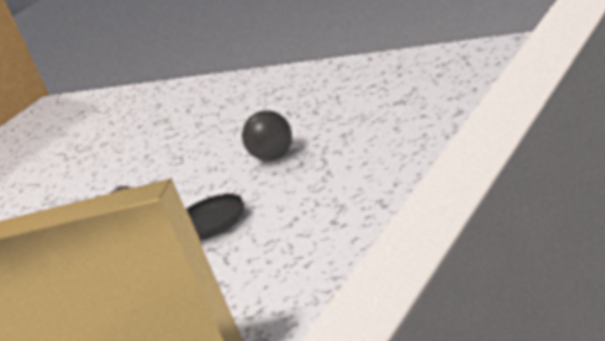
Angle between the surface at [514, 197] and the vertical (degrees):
0
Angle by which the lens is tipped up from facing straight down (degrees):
67
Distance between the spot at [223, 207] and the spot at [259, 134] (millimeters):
87
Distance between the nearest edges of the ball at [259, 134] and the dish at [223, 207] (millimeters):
65
